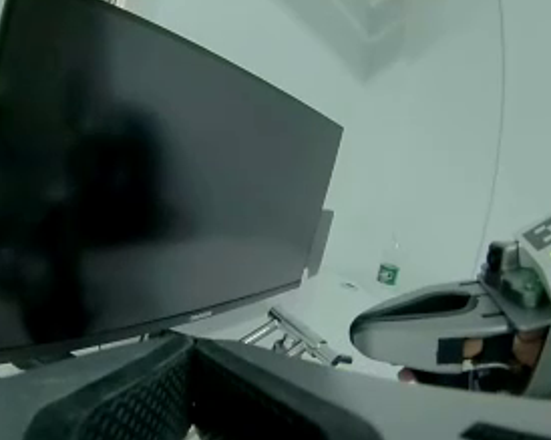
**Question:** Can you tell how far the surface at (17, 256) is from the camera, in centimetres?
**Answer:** 19.7 cm

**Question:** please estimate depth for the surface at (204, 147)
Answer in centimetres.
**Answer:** 33.6 cm

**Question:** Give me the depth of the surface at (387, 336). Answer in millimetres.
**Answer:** 202 mm

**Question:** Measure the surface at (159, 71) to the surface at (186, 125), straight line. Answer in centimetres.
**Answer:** 6.6 cm

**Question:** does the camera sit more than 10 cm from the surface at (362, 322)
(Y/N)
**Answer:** Y

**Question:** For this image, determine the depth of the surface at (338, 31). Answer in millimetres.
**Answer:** 965 mm

